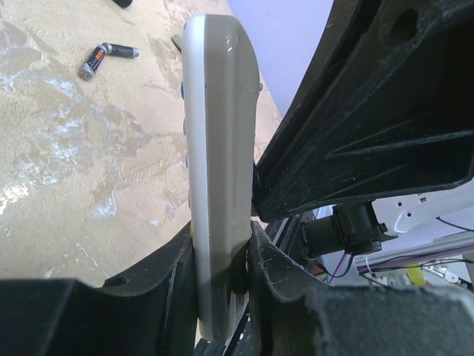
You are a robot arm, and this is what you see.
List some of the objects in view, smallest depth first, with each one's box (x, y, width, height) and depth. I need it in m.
black object: [254, 0, 220, 222]; 0.095 m
AA battery: [79, 45, 28, 36]; 0.240 m
AA battery: [102, 42, 38, 16]; 0.276 m

